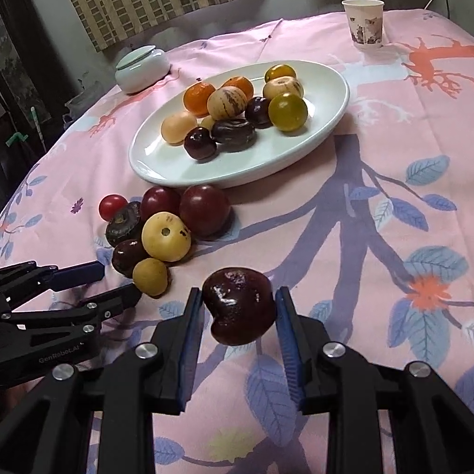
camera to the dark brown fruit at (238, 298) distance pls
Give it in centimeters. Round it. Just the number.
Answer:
12
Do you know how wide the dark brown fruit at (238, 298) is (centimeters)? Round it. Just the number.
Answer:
3
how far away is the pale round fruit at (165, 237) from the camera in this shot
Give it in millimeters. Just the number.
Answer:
206
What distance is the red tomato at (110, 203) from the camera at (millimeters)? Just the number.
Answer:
275
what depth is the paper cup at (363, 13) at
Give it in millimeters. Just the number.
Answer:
338
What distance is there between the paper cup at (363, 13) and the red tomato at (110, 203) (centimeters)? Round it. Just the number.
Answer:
46
